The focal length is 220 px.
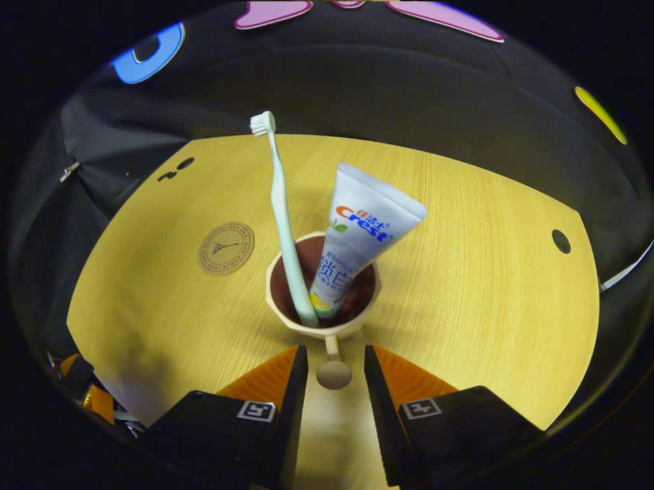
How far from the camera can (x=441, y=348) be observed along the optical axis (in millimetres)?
182

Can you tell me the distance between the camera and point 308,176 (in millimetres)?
351

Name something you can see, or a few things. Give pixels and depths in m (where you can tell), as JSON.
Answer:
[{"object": "wooden desktop", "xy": [473, 272], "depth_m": 0.226}, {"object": "beige cup", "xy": [274, 307]}, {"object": "pale green toothbrush", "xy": [279, 203], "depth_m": 0.147}, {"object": "round cork coaster", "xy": [226, 248], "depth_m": 0.282}, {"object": "white toothpaste tube", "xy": [365, 228]}]

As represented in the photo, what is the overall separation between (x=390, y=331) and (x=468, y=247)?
0.16 metres

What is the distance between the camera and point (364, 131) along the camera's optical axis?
1.221ft

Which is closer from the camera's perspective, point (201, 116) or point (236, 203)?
point (236, 203)

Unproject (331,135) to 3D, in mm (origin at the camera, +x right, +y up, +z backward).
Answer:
(8, 268, -416)

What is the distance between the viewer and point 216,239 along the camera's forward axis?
0.29 metres

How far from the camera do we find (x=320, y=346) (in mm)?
200

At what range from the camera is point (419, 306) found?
0.698 ft

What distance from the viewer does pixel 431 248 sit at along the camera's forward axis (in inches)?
9.94

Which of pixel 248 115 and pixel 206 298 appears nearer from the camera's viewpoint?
pixel 206 298

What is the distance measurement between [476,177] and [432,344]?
0.34m

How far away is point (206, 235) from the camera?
0.992ft

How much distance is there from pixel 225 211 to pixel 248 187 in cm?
6.6

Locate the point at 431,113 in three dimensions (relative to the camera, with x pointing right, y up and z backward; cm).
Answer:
(17.0, 24.9, -26.8)

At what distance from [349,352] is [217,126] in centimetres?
63.1

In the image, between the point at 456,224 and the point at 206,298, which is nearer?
the point at 206,298
